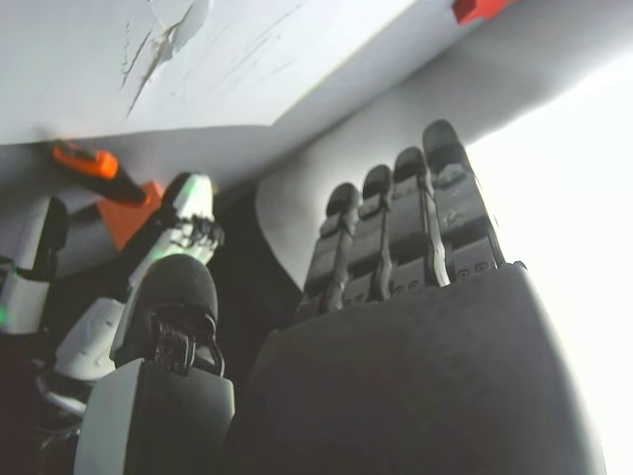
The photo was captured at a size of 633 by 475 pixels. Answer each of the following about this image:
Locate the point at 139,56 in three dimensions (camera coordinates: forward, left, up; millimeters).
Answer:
(149, 92, 91)

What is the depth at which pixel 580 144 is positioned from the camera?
0.327m

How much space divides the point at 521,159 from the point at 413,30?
192mm

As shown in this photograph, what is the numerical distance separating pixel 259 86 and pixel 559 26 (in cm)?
28.3

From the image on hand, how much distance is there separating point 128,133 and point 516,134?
1.201 ft

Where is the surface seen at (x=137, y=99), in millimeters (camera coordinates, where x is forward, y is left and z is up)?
(181, 112, 86)

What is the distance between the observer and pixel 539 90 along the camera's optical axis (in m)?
0.323

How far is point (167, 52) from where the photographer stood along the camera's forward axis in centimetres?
15.5

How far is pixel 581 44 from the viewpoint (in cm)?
29.0

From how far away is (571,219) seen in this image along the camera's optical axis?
0.360m

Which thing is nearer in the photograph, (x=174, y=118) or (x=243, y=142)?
(x=174, y=118)

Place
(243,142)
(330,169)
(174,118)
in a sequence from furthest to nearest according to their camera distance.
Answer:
(330,169), (243,142), (174,118)

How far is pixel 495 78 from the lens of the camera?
34.3 cm

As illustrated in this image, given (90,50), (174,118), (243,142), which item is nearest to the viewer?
(90,50)

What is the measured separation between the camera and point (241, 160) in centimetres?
40.7

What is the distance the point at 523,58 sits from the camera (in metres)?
0.321

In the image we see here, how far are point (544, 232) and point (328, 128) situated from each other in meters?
0.303

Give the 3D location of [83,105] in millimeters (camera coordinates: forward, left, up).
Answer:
(163, 130, 75)

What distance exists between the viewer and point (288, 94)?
270 mm

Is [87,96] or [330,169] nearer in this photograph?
[87,96]

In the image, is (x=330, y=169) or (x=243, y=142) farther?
(x=330, y=169)

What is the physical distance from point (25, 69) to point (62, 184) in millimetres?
147

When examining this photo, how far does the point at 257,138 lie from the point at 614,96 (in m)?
0.345
